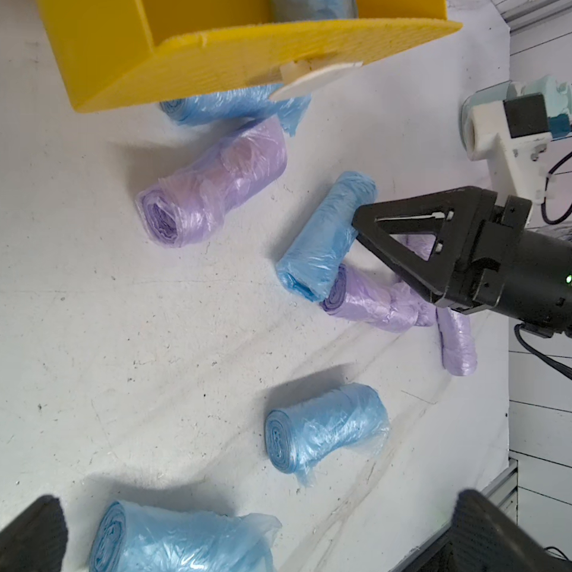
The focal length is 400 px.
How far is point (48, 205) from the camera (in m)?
0.20
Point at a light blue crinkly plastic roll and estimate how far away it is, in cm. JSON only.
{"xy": [338, 419], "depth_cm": 30.0}
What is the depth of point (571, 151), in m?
0.63
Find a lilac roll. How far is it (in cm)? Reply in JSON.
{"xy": [183, 207], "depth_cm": 20.9}
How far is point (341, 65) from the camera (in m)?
0.17
